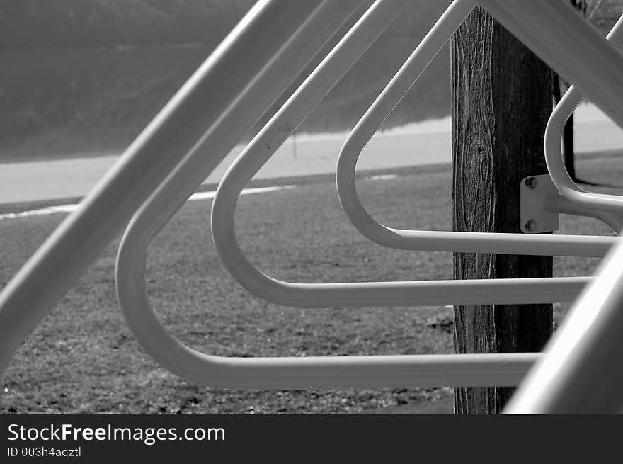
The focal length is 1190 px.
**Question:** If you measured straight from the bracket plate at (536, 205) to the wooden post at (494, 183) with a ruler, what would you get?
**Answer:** Roughly 0.08 meters.

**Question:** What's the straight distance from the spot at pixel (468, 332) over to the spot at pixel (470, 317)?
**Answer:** Roughly 0.03 meters.

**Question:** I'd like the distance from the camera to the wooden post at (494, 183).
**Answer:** Roughly 1.99 meters.

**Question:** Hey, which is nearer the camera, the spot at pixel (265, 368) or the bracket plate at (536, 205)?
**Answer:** The spot at pixel (265, 368).

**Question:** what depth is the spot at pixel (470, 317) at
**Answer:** Roughly 2.06 meters.

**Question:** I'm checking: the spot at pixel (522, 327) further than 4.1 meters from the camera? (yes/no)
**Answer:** No.

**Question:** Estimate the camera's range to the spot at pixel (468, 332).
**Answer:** Roughly 2.06 meters.

